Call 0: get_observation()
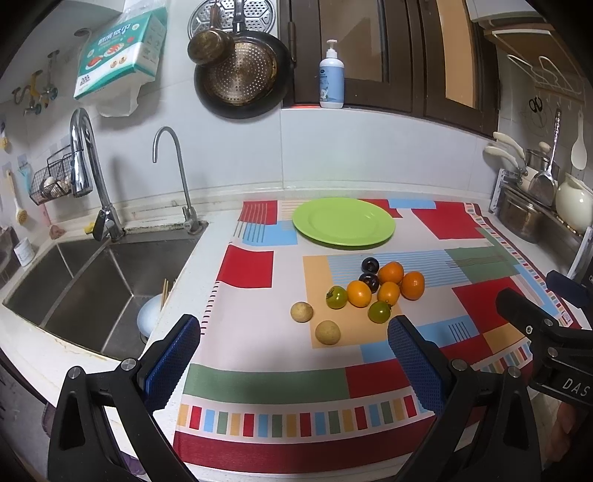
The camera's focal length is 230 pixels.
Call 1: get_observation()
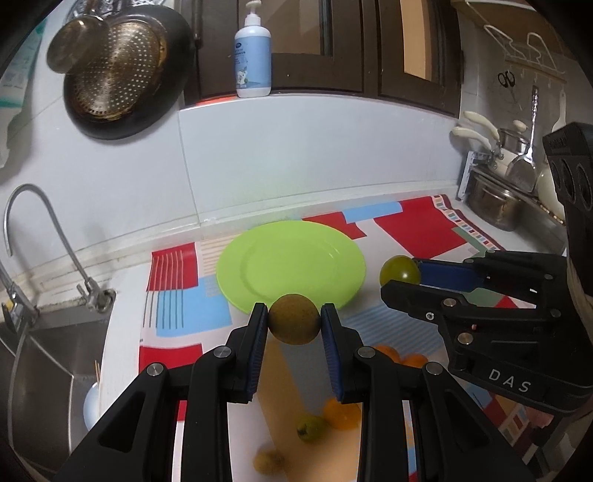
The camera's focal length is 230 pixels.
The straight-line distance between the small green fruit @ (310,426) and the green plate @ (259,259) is 25.3 cm.
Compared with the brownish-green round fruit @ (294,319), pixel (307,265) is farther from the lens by 23.7 cm.
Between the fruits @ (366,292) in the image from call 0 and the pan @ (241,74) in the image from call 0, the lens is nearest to the fruits.
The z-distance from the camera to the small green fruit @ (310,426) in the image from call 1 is 14.9 cm.
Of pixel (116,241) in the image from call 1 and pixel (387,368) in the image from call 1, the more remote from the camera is pixel (116,241) in the image from call 1.
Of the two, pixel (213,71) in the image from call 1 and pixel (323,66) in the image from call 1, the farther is pixel (323,66) in the image from call 1.
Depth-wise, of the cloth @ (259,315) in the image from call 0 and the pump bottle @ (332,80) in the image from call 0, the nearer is the cloth.
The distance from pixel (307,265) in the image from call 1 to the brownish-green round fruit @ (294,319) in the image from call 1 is 23.9 cm.
